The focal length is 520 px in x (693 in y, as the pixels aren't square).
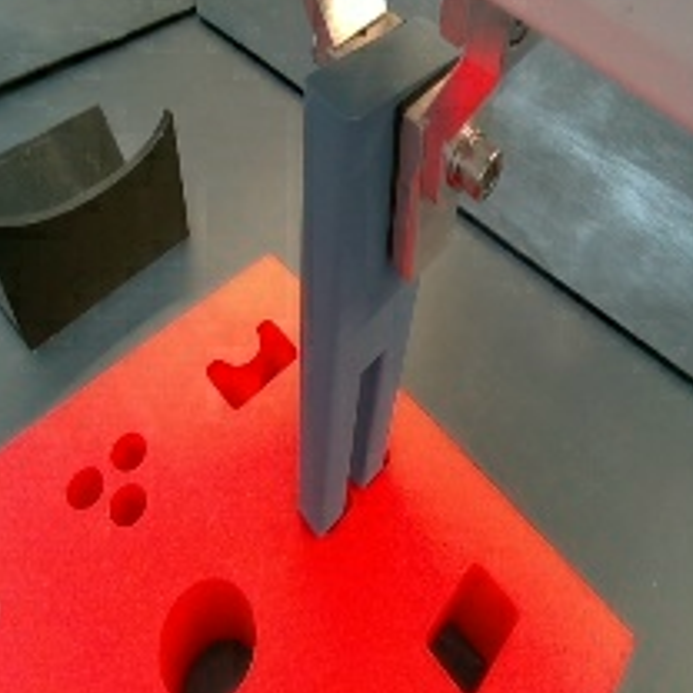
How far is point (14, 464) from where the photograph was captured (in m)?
0.226

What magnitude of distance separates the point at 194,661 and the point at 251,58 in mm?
437

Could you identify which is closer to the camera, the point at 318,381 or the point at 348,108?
the point at 348,108

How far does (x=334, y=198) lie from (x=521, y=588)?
0.158m

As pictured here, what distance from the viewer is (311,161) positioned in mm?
115

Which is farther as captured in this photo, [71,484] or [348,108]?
[71,484]

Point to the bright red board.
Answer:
[441,644]

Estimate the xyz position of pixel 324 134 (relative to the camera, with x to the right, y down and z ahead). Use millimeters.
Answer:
(-5, -33, 109)

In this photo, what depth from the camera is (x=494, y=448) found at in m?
0.307

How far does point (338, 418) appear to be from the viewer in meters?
0.159

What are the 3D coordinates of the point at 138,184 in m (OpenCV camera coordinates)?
(-0.132, -0.077, 0.330)

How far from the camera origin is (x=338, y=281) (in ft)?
0.417

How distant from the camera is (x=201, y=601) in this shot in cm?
21.2

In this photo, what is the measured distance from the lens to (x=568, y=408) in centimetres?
32.5

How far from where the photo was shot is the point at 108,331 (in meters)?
0.333

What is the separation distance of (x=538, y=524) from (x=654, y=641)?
0.217 feet

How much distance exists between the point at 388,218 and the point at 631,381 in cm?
28.0

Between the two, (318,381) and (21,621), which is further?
(21,621)
